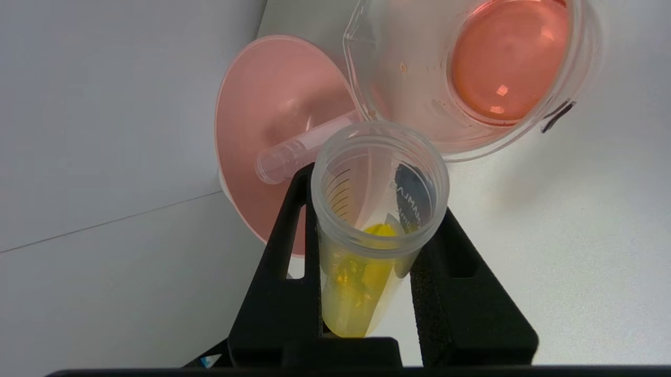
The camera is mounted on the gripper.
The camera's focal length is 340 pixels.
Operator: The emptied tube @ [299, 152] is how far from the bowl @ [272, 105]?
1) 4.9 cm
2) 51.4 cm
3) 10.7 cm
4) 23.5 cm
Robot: 1
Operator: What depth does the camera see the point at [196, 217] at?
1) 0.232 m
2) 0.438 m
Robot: 2
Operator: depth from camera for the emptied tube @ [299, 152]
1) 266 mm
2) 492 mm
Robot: 1
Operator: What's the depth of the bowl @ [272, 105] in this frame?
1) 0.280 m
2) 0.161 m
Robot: 1
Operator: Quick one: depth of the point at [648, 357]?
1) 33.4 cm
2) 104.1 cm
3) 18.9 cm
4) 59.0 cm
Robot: 3
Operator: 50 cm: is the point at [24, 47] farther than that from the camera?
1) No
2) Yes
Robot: 1
